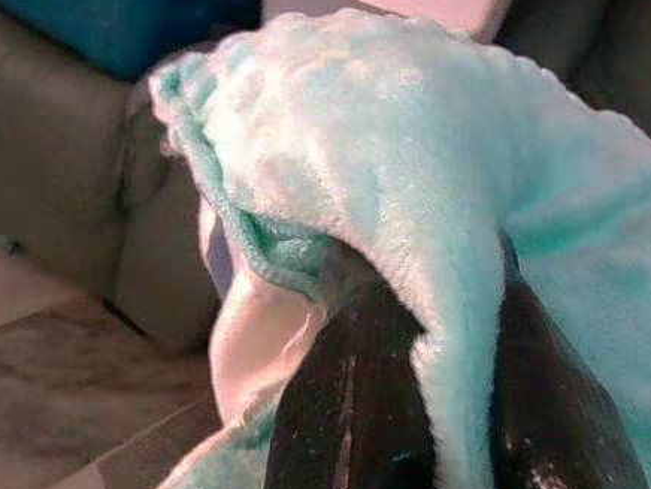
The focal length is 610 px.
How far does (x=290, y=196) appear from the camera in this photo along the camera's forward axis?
0.086m

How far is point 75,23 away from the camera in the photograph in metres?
0.887

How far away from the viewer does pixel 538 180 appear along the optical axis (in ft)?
0.355

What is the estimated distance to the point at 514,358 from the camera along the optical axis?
61 mm

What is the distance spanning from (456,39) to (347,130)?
0.045m

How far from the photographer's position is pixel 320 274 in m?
0.091

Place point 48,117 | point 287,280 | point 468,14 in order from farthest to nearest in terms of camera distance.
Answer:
point 48,117 → point 468,14 → point 287,280

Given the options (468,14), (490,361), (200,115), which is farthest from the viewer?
(468,14)

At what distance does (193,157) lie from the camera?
0.369ft

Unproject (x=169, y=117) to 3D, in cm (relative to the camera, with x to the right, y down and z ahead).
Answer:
(-3.2, -2.6, 12.9)

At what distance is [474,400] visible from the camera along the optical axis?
2.37 inches

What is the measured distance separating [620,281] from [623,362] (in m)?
0.017

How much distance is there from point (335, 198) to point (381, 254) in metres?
0.012

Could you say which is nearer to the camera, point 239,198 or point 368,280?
point 368,280

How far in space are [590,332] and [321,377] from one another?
0.173ft

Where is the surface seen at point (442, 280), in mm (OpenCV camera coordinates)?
(12, 4, 64)

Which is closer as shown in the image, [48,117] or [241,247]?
[241,247]

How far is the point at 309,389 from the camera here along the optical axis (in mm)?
65

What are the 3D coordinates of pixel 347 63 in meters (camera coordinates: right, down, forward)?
(0.004, -0.030, 0.099)

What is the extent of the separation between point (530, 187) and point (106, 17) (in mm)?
867

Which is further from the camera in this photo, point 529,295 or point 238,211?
point 238,211

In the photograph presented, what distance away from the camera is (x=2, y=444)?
0.957 meters

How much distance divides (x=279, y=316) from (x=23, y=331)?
1.119 metres
